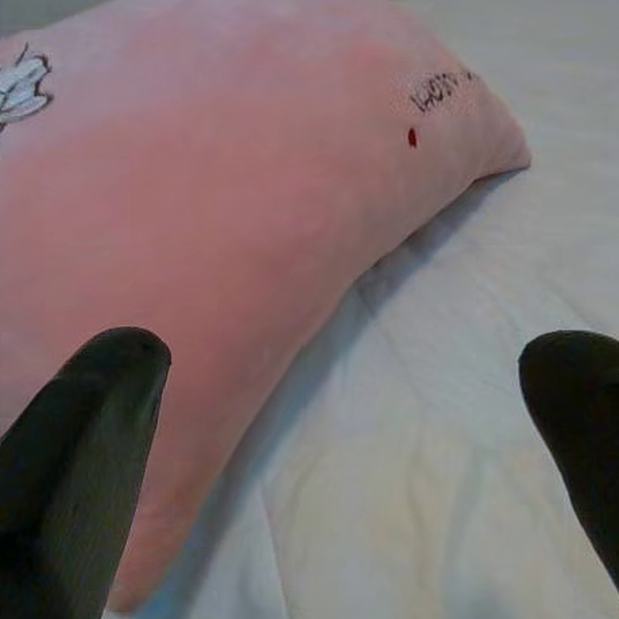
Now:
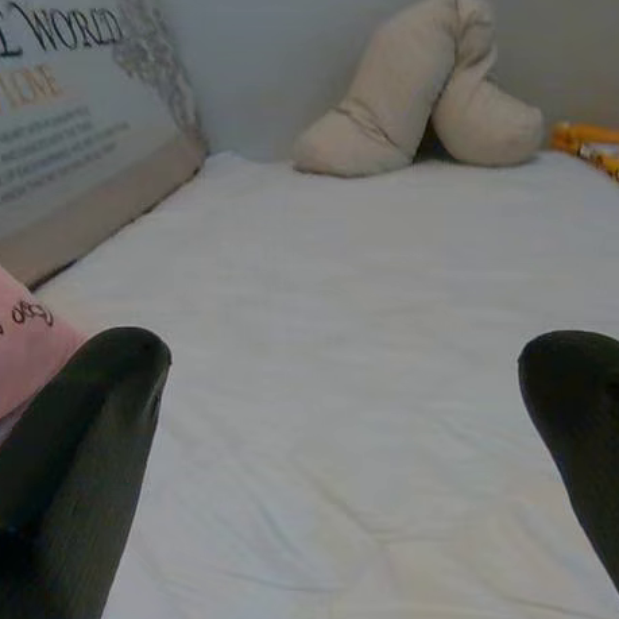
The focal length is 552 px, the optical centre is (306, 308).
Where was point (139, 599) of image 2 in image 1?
[419, 367]
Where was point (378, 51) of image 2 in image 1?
out of view
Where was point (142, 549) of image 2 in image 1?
[415, 323]
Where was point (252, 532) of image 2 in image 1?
[536, 327]
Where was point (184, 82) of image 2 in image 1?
out of view
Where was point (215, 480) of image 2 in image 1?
[487, 271]
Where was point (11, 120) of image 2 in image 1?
out of view
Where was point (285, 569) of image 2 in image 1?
hidden
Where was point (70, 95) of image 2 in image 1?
out of view
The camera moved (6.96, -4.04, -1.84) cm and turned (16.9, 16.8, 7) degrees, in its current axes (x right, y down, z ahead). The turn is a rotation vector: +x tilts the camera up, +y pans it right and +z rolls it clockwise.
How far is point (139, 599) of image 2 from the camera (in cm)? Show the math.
In image 1: (419, 367)
Lens distortion: small
With the camera's turn undone = (419, 367) rotated by (-16.9, -16.8, -7) degrees = (274, 535)
Shift in x = 274 − 139 = 135 px
Pixels from centre = 274 − 306 = -32 px
Depth = (focal length × move right − pixels from centre × move ahead) / shift = (552 × 6.96 − (-32) × (-1.84)) / 135 = (3841.92 − 58.88) / 135 = 3783.04 / 135 = 28.0 cm
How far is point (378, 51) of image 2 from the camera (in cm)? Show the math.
In image 1: out of view, so can't triangulate
Estimated depth ≈ 99.0 cm
